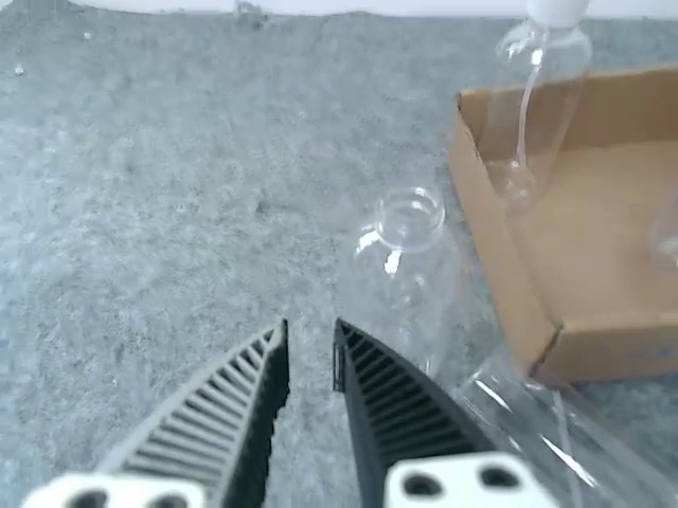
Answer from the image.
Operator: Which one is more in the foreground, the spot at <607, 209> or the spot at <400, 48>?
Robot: the spot at <607, 209>
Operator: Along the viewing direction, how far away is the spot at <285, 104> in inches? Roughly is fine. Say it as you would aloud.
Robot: sixteen inches
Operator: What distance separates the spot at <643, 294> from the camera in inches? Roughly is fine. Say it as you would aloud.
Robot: eleven inches
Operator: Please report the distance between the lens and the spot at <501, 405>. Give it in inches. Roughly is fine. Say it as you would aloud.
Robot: ten inches
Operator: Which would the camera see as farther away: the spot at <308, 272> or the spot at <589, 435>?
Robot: the spot at <308, 272>
